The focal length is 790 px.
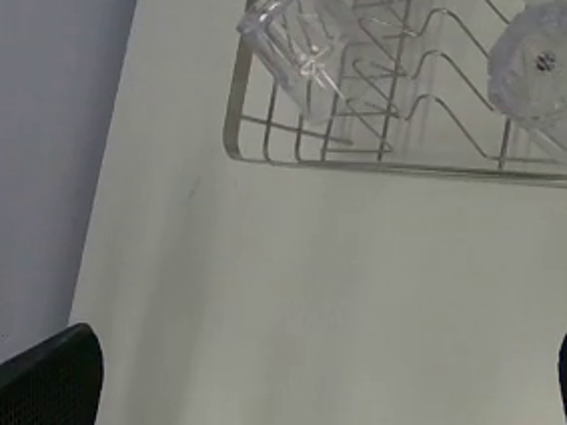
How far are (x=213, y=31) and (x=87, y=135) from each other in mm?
240

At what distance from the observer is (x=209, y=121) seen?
0.799m

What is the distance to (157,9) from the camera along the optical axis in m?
0.911

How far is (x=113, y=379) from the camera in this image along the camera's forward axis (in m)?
0.859

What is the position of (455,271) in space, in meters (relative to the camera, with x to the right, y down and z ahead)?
(0.122, 0.042, 0.548)

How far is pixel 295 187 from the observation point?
27.03 inches

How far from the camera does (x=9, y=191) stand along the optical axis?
0.919m

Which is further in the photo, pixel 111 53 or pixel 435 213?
pixel 111 53

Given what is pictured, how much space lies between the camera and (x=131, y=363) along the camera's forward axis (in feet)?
2.745

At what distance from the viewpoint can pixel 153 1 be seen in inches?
36.28

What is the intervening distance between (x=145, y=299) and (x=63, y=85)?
0.930 feet

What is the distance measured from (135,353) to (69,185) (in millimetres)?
245

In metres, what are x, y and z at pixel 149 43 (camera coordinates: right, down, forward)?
(-0.151, -0.192, 0.911)

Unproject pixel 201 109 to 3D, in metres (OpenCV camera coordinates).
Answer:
(-0.083, -0.105, 0.815)

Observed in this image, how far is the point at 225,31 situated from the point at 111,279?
1.000 feet

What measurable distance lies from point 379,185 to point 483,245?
0.366 feet

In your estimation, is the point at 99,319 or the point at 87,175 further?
the point at 87,175

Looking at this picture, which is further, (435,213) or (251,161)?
(251,161)

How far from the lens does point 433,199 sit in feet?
1.877

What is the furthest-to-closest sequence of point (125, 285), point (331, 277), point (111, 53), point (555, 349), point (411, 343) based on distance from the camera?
1. point (111, 53)
2. point (125, 285)
3. point (331, 277)
4. point (411, 343)
5. point (555, 349)

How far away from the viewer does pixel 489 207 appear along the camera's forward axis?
0.535 m

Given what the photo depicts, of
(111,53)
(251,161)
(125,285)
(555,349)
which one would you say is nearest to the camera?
(555,349)

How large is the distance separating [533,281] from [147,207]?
47.8 cm
